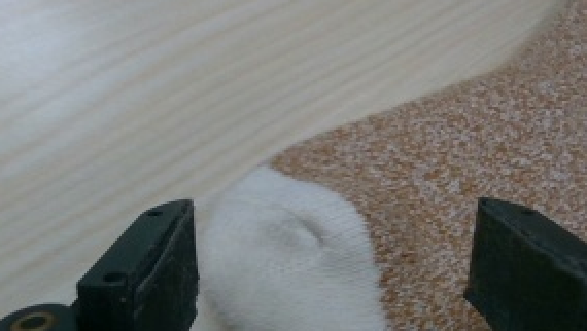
sensor-to-spot at <402, 305> distance - 0.117 metres
measured depth of the spot at <250, 262> - 0.131 metres
the spot at <293, 91> depth - 0.195 metres
depth to the spot at <126, 194> - 0.164 metres
camera depth of the spot at <229, 44> - 0.207 metres
closer one (the spot at <538, 329>, the spot at <485, 103>) - the spot at <538, 329>
